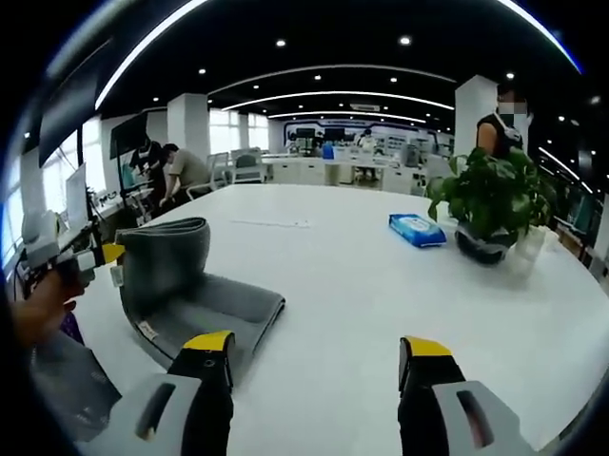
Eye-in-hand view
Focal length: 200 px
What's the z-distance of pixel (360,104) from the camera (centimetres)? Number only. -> 479.7
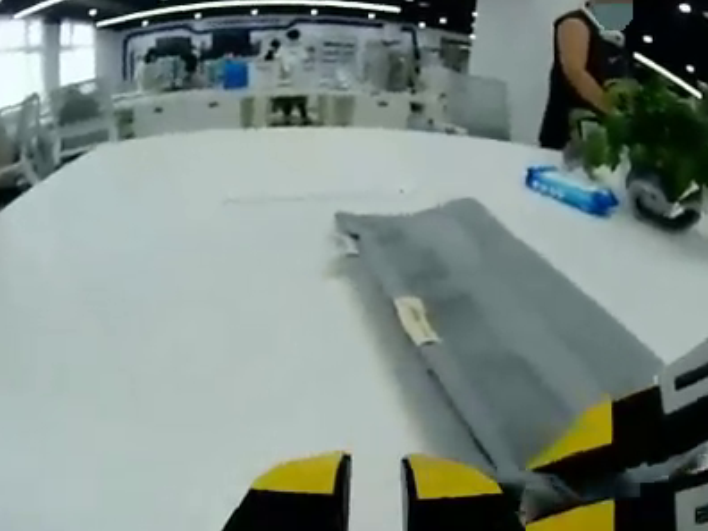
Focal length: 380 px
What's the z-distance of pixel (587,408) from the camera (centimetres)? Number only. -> 17.0
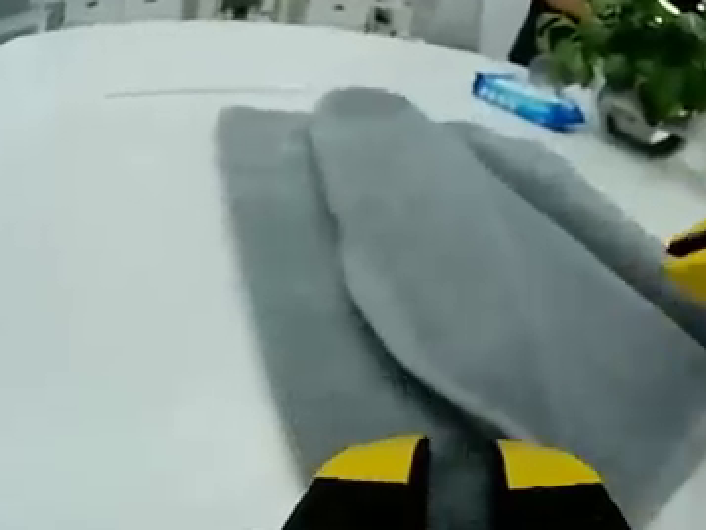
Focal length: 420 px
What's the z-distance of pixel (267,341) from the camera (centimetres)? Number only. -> 15.9
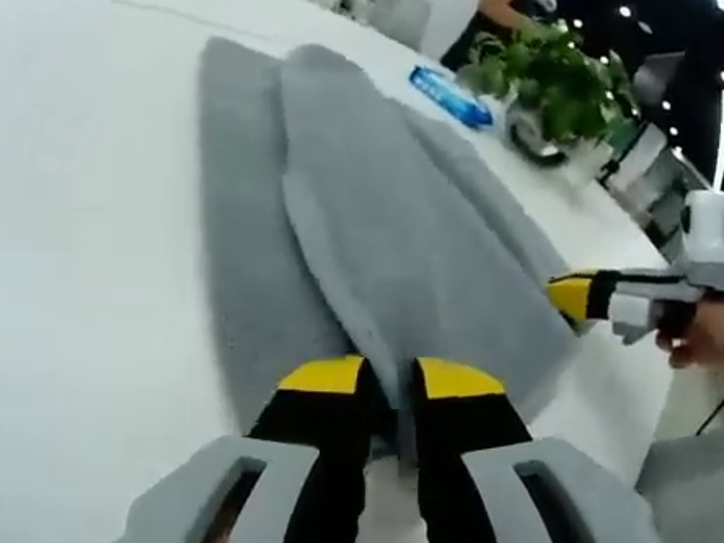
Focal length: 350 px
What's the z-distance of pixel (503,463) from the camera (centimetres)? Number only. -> 6.0
